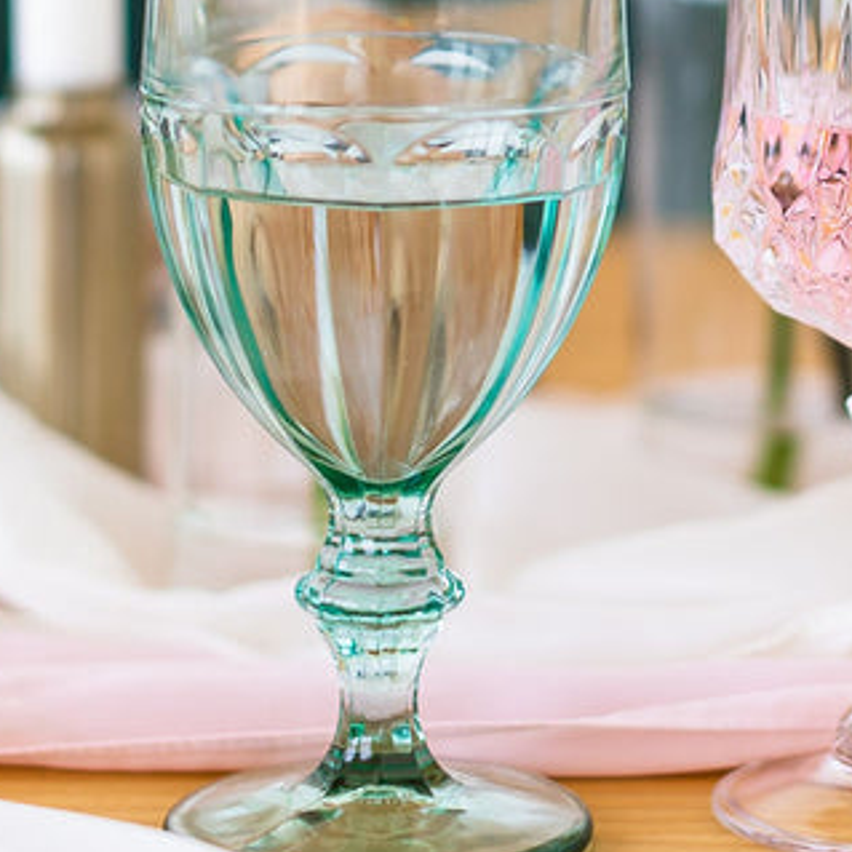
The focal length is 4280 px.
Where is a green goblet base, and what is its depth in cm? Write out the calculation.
Pixel: (396, 829)
Endpoints: (166, 823), (588, 834)
Size in pixels = sqrt((588 - 166)^2 + (834 - 823)^2) = 422 px
True size: about 6.9 cm
Depth = focal length * true size / size in pixels = 4280 * 6.9 / 422 = 70.0 cm
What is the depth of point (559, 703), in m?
0.759
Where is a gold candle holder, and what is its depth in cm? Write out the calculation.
Pixel: (73, 265)
Endpoints: (57, 94), (97, 455)
Size in pixels = sqrt((97 - 57)^2 + (455 - 94)^2) = 363 px
True size: about 7.7 cm
Depth = focal length * true size / size in pixels = 4280 * 7.7 / 363 = 90.8 cm
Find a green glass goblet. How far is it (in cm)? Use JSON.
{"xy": [380, 292], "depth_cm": 69.0}
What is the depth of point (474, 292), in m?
0.694
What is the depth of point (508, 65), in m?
0.694
